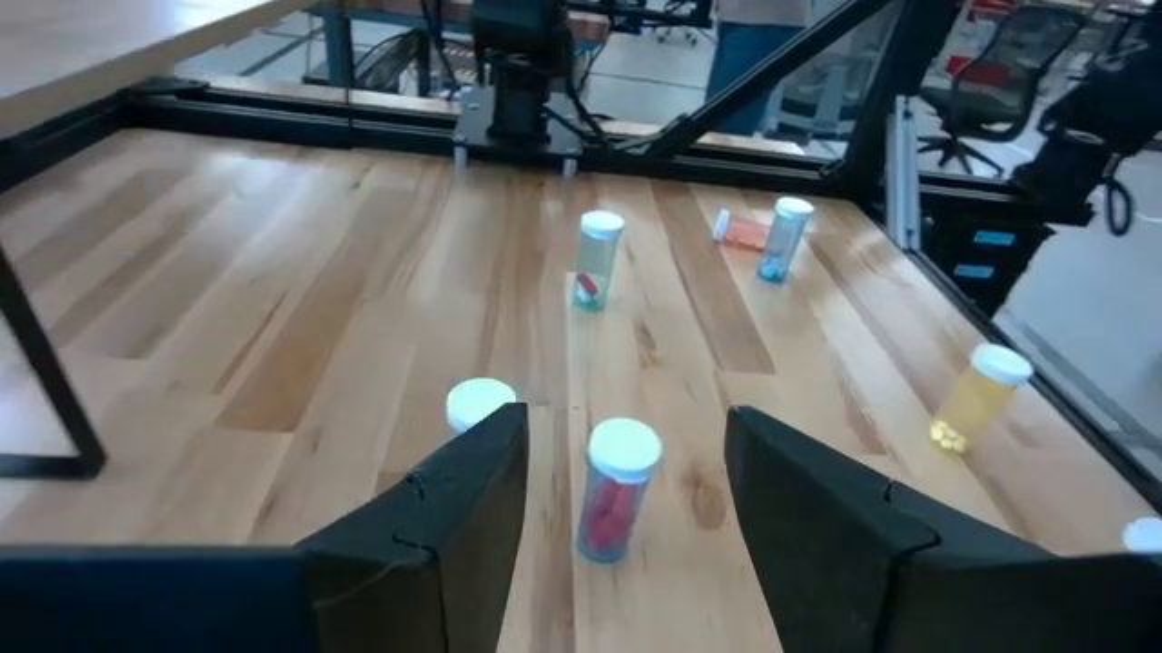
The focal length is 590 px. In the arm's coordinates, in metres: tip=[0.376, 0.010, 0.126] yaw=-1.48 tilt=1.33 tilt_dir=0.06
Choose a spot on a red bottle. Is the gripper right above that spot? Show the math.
Red bottle: pixel (616, 487)
Spot straight below the gripper: below the picture
Offset right in the picture ≈ 0.012 m
Offset up in the picture ≈ 0.066 m
Picture right, in the arm's axes = (cos(yaw), sin(yaw)) = (cos(-1.48), sin(-1.48)) = (0.091, -0.996)
Picture up, in the arm's axes = (-sin(yaw), cos(yaw)) = (0.996, 0.091)
Move = offset right × picture right + offset up × picture up = 0.012 × (0.091, -0.996) + 0.066 × (0.996, 0.091) = (0.067, -0.006) m
New position = tip + move = (0.376, 0.010) + (0.067, -0.006) = (0.443, 0.004) m
Distance to move = √(0.067² + (-0.006)²) = 0.067 m
Lined up (within 0.02 m)? 0.067 ≥ 0.02, so no
